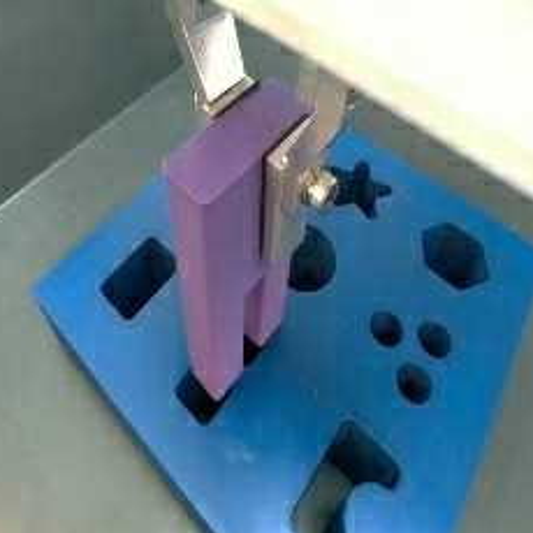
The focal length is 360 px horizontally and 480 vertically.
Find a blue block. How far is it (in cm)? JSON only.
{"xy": [402, 399], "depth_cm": 18.2}
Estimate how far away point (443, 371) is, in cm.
18.9
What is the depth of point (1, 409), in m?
0.229
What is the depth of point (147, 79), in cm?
38.4
